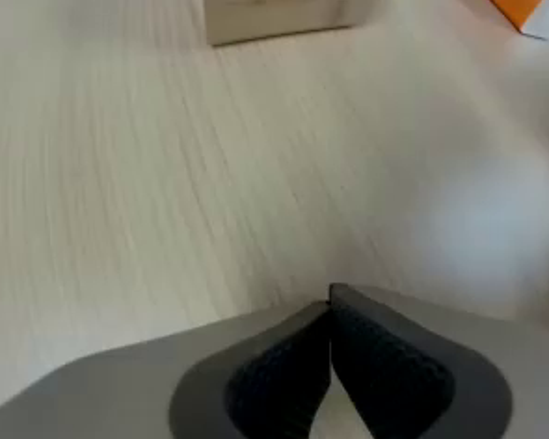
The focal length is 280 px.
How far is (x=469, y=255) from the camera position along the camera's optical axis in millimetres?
129

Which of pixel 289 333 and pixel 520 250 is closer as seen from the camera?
pixel 289 333

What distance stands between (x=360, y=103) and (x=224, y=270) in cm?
11.7

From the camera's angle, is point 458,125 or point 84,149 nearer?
point 84,149

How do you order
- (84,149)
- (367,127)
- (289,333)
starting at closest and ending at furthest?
(289,333) < (84,149) < (367,127)

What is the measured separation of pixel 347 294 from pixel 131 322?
84 mm

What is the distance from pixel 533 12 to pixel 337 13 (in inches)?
11.30

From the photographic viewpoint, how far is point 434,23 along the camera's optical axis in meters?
0.188

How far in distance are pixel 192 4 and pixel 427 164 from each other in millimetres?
188

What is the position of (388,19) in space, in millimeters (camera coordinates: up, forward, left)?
(163, 179, -90)

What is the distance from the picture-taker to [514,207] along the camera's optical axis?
140 mm

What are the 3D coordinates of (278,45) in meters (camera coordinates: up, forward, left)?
(0.109, 0.155, 0.001)

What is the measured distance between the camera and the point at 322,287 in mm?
120

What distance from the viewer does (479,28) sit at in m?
0.200

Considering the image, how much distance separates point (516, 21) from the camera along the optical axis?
20.9 cm

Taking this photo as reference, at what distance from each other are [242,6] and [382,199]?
130mm

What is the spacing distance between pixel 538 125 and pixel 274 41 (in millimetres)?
233

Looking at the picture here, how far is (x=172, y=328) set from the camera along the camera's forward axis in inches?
4.33

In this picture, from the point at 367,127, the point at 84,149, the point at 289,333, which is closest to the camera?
the point at 289,333

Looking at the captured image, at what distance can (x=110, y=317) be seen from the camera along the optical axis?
0.355ft

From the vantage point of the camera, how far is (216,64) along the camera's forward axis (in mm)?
145

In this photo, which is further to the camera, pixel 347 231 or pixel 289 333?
pixel 347 231

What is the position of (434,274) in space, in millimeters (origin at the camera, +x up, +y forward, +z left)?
(-30, 125, -76)
